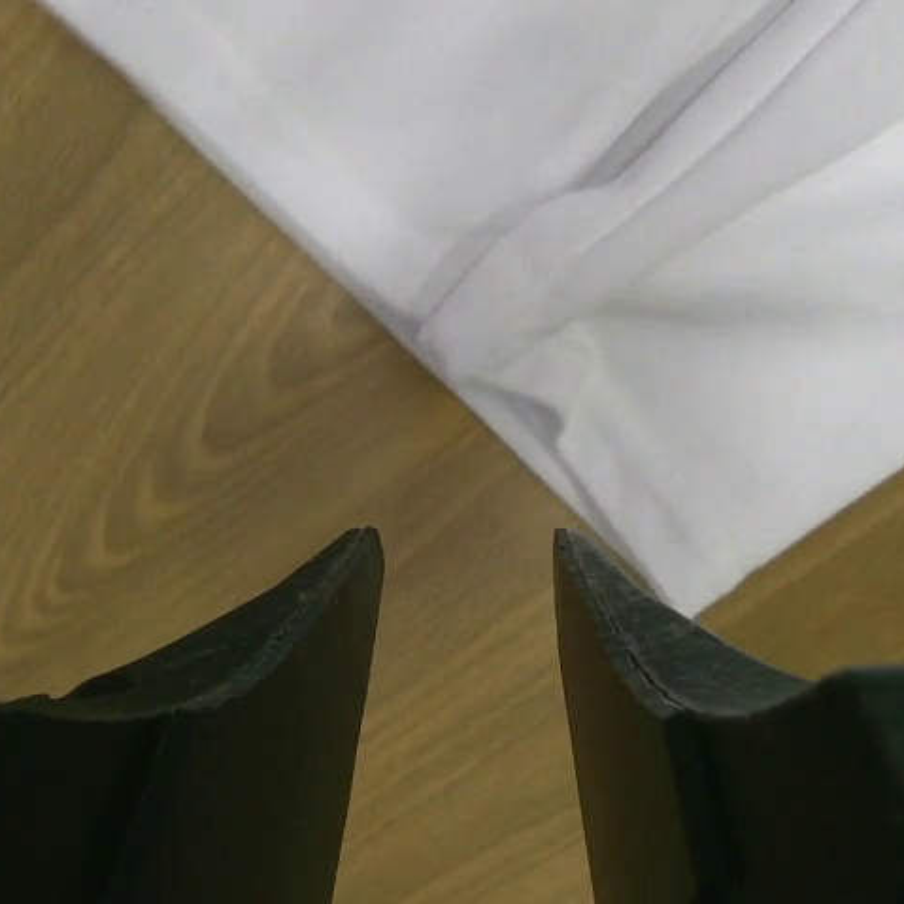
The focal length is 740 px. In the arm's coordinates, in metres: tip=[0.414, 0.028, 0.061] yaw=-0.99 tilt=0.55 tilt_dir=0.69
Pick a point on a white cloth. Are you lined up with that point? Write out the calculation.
White cloth: at (725, 250)
Spot straight below the gripper: (483, 469)
Gap right in the image ≈ 0.056 m
Gap up in the image ≈ 0.055 m
Image right, in the arm's axes = (cos(yaw), sin(yaw)) = (cos(-0.99), sin(-0.99)) = (0.549, -0.836)
Image up, in the arm's axes = (-sin(yaw), cos(yaw)) = (0.836, 0.549)
Move = gap right × image right + gap up × image up = 0.056 × (0.549, -0.836) + 0.055 × (0.836, 0.549) = (0.077, -0.017) m
Goal = tip + move = (0.414, 0.028) + (0.077, -0.017) = (0.491, 0.011) m
Distance to move = √(0.077² + (-0.017)²) = 0.079 m
Lined up (within 0.02 m)? 0.079 ≥ 0.02, so no
